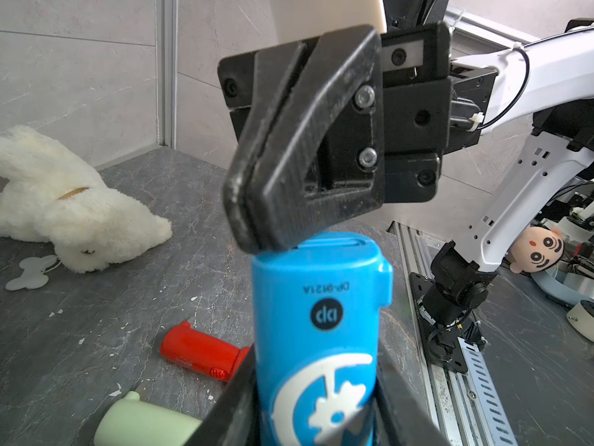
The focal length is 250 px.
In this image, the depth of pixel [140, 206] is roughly 15.9 inches.
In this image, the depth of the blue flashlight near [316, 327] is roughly 2.5 inches.
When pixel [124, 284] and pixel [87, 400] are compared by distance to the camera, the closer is pixel [87, 400].
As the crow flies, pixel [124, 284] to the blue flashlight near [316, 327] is 16.2 inches.
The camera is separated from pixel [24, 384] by 10.9 inches.
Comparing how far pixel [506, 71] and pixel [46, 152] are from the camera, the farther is pixel [46, 152].
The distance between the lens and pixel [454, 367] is 15.9 inches.
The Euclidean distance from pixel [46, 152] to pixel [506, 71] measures 23.4 inches.
